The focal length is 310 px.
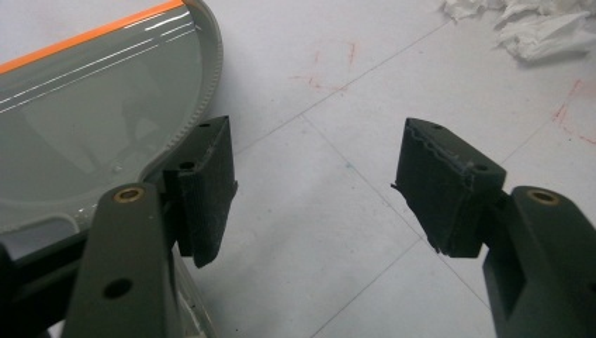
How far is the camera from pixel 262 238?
0.144m

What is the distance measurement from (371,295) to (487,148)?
10.3 cm

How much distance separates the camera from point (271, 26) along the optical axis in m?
0.212

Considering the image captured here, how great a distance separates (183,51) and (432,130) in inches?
6.67

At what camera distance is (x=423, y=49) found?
7.87 inches

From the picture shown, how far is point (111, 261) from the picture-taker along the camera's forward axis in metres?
0.057

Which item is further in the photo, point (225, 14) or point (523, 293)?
point (225, 14)

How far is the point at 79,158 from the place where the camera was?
16.5 centimetres

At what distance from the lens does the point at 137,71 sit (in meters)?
0.192

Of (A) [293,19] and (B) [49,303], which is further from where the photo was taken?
(A) [293,19]

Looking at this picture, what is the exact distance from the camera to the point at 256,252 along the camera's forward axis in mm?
141

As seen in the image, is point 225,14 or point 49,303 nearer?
point 49,303

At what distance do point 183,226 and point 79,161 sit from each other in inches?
4.82

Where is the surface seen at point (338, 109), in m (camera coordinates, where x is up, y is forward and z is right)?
(0.035, 0.180, 0.024)

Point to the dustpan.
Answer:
(90, 120)

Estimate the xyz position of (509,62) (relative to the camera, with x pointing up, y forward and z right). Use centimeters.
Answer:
(6.8, 19.5, 13.7)

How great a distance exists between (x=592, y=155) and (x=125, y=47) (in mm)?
285

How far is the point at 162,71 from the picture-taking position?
0.192 metres
